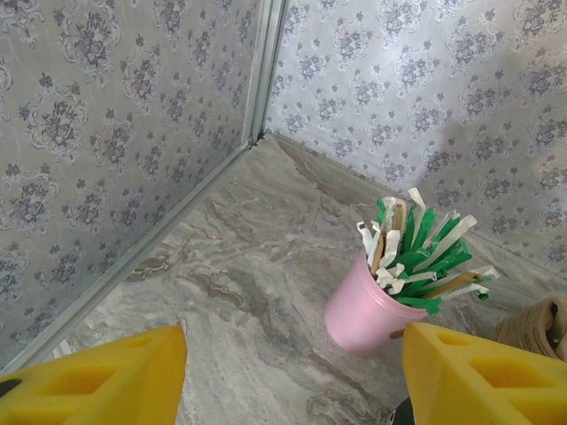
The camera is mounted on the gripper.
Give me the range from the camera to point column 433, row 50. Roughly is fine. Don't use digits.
fifty-four centimetres

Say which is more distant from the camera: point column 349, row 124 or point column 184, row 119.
point column 349, row 124

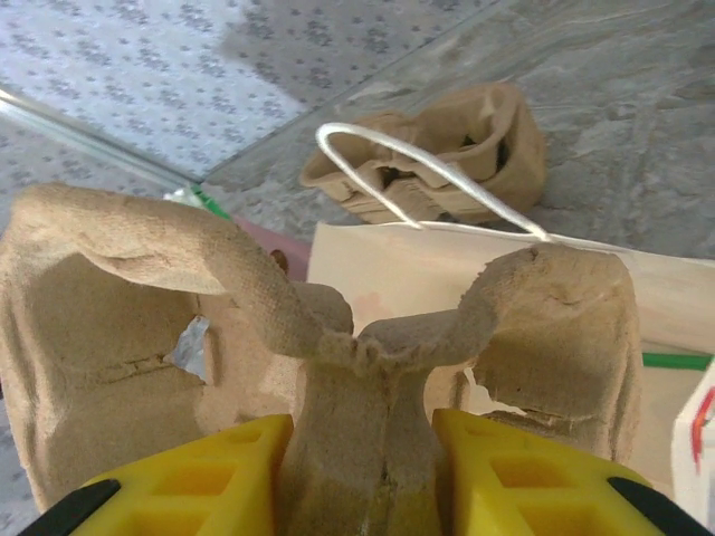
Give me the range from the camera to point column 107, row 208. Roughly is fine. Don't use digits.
eight centimetres

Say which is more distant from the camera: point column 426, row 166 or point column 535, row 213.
point column 535, row 213

